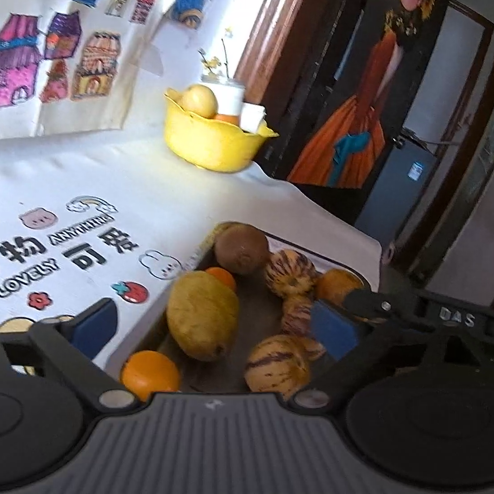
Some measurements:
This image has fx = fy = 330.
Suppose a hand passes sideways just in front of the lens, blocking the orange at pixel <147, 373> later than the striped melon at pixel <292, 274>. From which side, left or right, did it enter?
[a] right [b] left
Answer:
a
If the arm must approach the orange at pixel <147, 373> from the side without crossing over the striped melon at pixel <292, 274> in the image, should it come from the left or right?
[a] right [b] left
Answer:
b
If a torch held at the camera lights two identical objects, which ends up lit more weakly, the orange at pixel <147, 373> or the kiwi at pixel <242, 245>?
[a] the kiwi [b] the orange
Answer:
a
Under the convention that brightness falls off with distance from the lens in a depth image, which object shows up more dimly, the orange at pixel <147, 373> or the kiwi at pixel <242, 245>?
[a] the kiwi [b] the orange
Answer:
a
